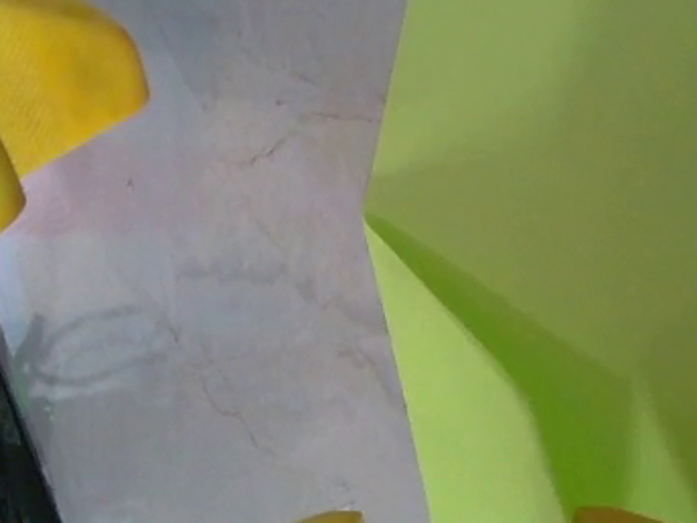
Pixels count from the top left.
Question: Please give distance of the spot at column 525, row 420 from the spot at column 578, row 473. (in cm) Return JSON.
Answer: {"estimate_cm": 1.2}

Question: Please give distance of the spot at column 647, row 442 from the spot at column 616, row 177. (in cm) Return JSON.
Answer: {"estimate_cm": 3.5}

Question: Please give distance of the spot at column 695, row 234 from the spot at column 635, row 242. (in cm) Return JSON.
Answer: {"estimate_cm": 0.9}

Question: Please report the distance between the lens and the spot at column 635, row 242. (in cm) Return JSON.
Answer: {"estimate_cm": 10.0}

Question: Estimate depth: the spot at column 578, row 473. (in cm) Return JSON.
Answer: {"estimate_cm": 10.9}

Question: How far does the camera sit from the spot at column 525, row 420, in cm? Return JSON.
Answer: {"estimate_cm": 11.8}

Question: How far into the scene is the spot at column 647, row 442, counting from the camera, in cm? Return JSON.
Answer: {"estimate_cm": 9.9}

